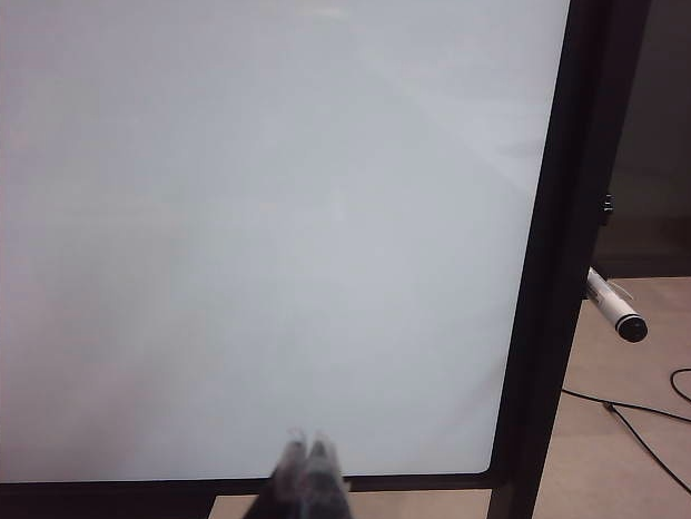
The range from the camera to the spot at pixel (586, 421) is 1.455 meters.
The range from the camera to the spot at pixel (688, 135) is 2.093 meters.
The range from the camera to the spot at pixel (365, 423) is 0.385 meters.
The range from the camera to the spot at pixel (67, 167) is 0.301 meters.
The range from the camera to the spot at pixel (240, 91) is 0.286 meters.
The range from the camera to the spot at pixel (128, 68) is 0.279 meters.
